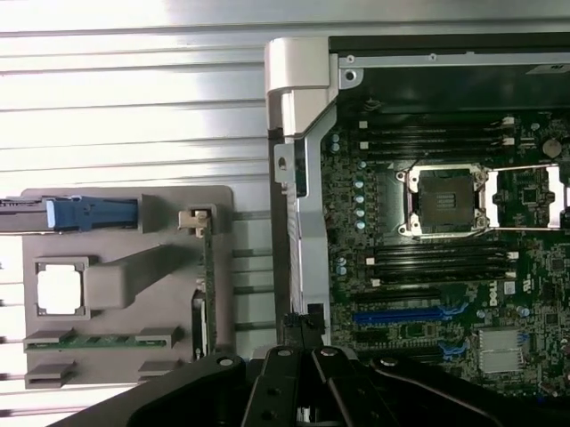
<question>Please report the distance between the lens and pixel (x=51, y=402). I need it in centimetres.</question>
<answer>The depth is 37.5 cm.</answer>
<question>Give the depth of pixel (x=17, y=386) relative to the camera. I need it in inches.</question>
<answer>14.7 in from the camera.</answer>
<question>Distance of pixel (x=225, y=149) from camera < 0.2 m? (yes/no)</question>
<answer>No.</answer>
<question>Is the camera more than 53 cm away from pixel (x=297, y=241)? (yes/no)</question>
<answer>No.</answer>
